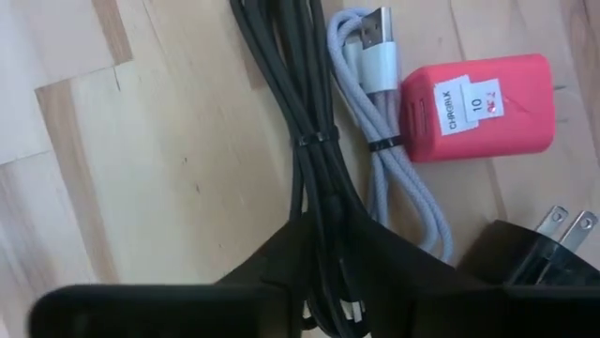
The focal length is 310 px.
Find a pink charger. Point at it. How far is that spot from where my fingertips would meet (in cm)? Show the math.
Where the fingertips would meet: pixel (330, 223), depth: about 10.9 cm
Pink charger: pixel (478, 113), depth: about 9.2 cm
Forward = object depth - fingertip depth = 9.2 - 10.9 = -1.7 cm
Right of the fingertips: about 4.3 cm
Down from the fingertips: about -3.6 cm
Total distance = sqrt(forward^2 + right^2 + down^2) = sqrt((-1.7)^2 + 4.3^2 + (-3.6)^2) = 5.9 cm
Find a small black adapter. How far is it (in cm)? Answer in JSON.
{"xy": [516, 257], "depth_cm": 10.7}
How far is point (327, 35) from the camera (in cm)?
10.6
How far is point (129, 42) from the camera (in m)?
0.123
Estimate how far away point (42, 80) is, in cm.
12.4
